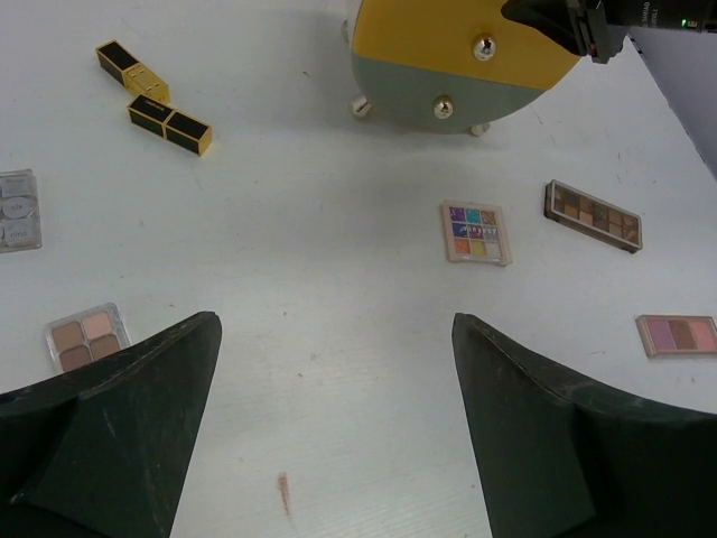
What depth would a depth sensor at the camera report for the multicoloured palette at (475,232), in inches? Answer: 18.8
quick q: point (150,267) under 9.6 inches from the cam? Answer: no
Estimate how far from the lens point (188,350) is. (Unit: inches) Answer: 4.8
